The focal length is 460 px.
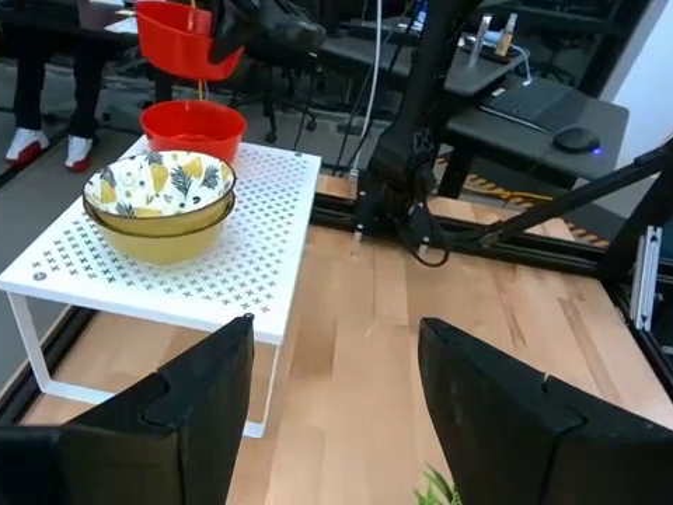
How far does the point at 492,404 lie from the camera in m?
0.075

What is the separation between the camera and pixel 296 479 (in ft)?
1.378

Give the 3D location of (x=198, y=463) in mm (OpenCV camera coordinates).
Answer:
(-18, 28, 58)

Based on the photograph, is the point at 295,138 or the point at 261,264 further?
the point at 295,138

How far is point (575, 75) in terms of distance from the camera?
140.12 inches

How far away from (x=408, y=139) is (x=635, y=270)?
0.408m

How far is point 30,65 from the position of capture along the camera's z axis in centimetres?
216.3

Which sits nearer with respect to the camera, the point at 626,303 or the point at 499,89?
the point at 626,303

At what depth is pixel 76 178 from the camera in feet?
7.578

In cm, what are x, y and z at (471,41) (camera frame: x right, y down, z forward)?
(37.6, -59.3, 130.9)

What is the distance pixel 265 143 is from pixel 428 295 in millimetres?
2454

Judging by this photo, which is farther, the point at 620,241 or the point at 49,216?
the point at 49,216

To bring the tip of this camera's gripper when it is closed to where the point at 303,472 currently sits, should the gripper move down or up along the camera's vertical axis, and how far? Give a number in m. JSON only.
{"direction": "down", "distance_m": 0.189}

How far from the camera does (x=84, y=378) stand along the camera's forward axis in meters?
0.453

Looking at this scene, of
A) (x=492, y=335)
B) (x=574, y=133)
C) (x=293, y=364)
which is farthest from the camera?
(x=574, y=133)

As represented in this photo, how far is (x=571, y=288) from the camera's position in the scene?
2.449ft

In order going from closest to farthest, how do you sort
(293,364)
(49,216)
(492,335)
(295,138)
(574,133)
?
(293,364) → (492,335) → (574,133) → (49,216) → (295,138)

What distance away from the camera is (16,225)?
192.9cm

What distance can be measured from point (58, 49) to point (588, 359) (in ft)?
8.539

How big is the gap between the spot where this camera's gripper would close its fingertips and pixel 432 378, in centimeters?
2.4

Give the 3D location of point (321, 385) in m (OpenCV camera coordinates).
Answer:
(-0.018, 0.149, 0.509)

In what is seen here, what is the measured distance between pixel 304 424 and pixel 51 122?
9.771 feet

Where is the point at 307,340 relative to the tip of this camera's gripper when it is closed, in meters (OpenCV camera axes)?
(-0.037, 0.088, 0.448)

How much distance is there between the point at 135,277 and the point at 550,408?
0.363 meters

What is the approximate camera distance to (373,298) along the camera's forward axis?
0.639 m

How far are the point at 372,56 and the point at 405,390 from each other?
34.74 inches

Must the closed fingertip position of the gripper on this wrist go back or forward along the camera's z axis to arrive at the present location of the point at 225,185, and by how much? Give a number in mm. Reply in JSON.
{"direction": "forward", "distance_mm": 279}
